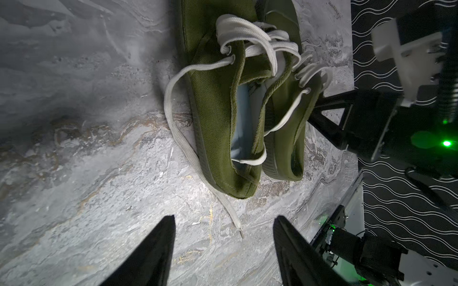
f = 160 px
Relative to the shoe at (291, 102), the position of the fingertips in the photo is lower.
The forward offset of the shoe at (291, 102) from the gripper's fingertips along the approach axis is 13 centimeters.
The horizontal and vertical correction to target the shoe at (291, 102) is 8 centimeters right and 3 centimeters up.
